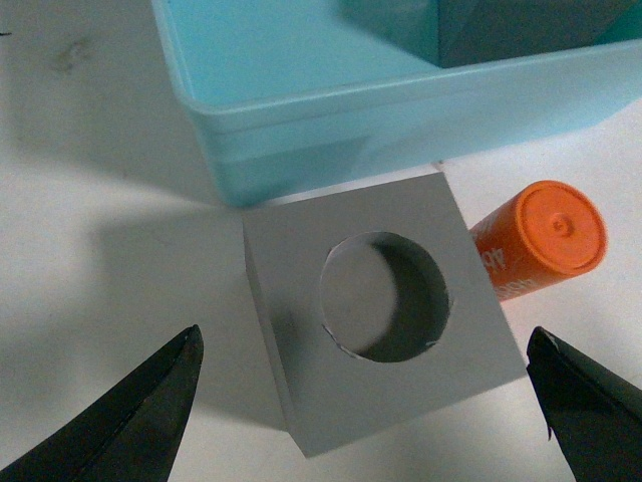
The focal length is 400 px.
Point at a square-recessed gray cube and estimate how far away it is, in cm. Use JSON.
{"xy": [444, 348], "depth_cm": 14.5}
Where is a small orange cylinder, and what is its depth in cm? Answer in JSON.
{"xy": [543, 238], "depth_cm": 17.6}
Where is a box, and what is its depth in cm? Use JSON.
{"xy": [299, 99], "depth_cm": 14.8}
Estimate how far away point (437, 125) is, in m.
0.21
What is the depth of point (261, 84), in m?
0.27
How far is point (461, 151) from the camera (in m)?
0.26
